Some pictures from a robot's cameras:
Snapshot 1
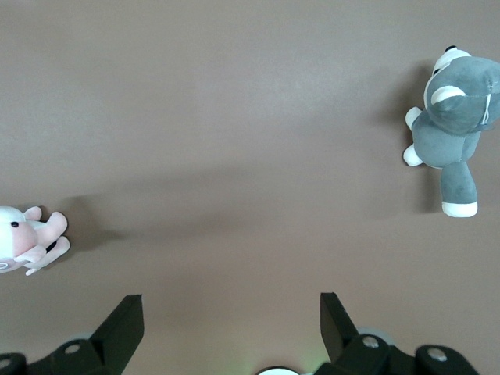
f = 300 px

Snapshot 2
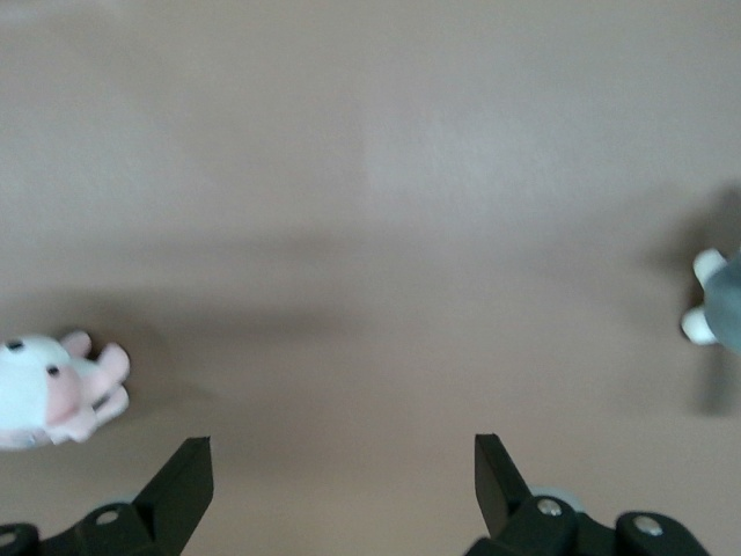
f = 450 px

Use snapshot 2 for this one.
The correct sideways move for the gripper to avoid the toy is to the right.
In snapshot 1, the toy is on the right.
